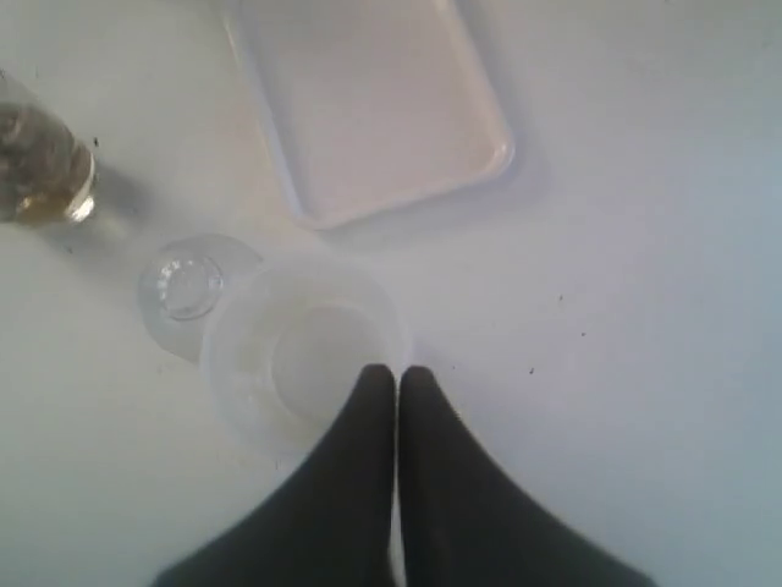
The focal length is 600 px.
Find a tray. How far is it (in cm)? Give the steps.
Position in the image: (381, 116)
Edges: (261, 121), (476, 50)
Span in the image = sqrt((476 - 261)^2 + (121 - 50)^2) = 226 px
True span: about 16.9 cm
Depth = focal length * true span / span in the image = 600 * 16.9 / 226 = 44.9 cm
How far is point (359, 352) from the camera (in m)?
0.41
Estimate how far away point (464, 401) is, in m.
0.41
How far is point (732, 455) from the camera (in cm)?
39.7
